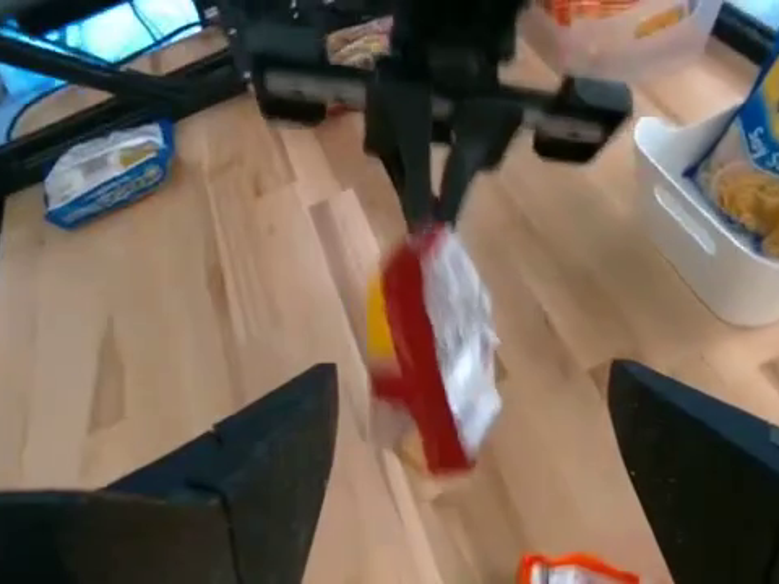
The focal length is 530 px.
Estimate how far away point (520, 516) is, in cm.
30.1
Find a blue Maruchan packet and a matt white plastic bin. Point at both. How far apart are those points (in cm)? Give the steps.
Blue Maruchan packet: pixel (111, 171), depth ~ 51.3 cm
Matt white plastic bin: pixel (755, 289), depth ~ 29.1 cm
Gap in the image plane ~ 50.7 cm
Depth gap = 51.3 - 29.1 = 22.2 cm
Total distance = sqrt(gap in the image plane**2 + depth gap**2) = sqrt(50.7**2 + 22.2**2) = 55.3 cm
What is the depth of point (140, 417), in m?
0.39
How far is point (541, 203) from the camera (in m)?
0.42
